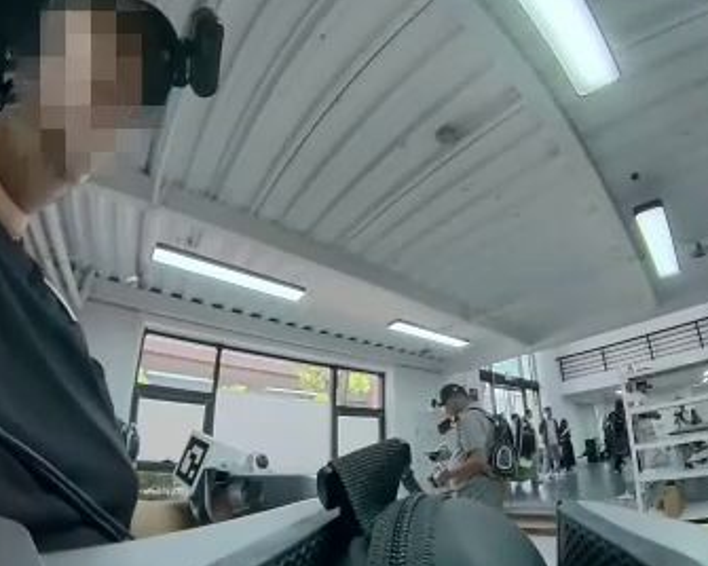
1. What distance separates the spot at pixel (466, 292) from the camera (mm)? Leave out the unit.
3365
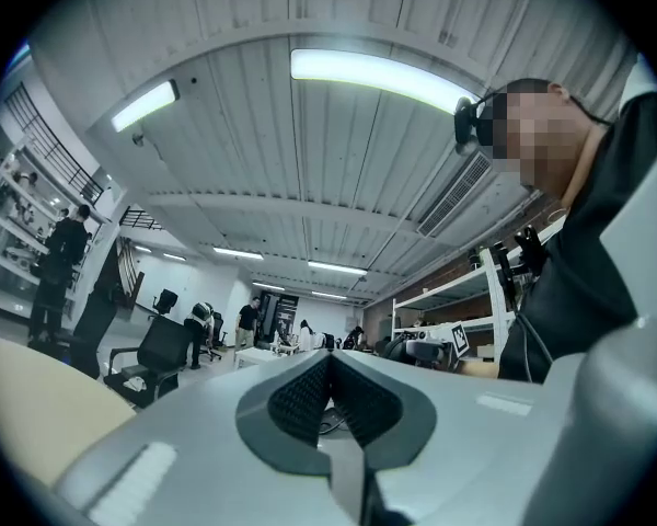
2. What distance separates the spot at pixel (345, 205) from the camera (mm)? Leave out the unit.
2223
